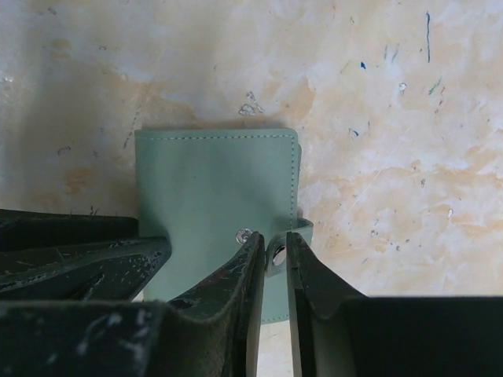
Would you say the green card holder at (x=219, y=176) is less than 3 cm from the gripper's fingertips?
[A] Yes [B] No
[B] No
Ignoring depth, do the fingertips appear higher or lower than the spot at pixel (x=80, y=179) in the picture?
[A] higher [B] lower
[B] lower
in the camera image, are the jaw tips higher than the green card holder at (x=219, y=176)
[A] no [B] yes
[A] no
